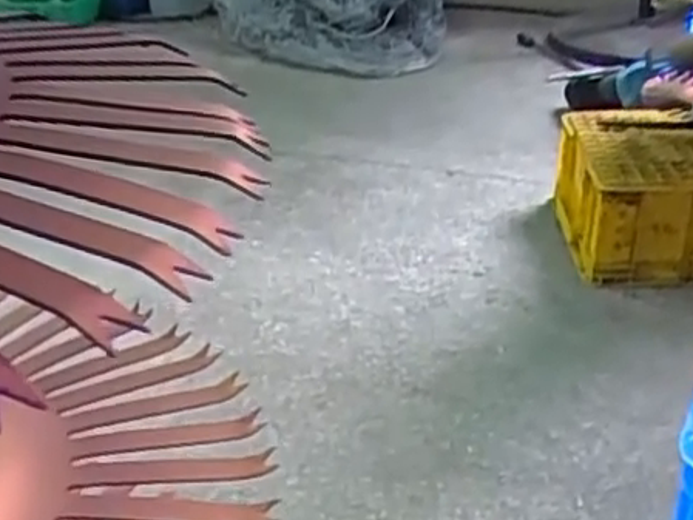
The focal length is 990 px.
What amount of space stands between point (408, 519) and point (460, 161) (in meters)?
0.955

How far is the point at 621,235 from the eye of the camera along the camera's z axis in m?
1.351

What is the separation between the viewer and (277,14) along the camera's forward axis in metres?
2.550

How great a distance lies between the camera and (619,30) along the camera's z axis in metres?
2.444

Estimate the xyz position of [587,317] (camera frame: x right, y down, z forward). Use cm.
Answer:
(30.2, 7.2, 127.2)

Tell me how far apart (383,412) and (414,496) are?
5.95 inches

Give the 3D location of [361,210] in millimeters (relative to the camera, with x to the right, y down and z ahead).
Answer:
(24, -78, 1579)

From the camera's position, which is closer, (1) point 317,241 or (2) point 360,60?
(1) point 317,241

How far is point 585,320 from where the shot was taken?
125.6cm

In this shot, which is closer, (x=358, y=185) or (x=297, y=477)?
(x=297, y=477)

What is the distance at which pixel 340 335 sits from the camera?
1252 millimetres

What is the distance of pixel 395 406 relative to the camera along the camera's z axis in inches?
43.65

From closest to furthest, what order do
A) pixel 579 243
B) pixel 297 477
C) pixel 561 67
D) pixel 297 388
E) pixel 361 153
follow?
pixel 297 477 → pixel 297 388 → pixel 579 243 → pixel 361 153 → pixel 561 67

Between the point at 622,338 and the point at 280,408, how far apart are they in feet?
1.376

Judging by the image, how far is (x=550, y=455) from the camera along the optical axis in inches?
40.25

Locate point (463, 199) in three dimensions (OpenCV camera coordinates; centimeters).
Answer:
(18.7, -9.6, 161.5)

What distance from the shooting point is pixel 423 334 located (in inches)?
48.98

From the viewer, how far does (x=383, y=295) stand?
4.341 feet

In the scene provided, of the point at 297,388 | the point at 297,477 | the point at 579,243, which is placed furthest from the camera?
the point at 579,243

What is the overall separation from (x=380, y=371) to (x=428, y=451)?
162mm

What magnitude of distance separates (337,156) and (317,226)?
0.326 meters

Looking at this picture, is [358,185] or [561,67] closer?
[358,185]

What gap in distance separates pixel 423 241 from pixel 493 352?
309 mm
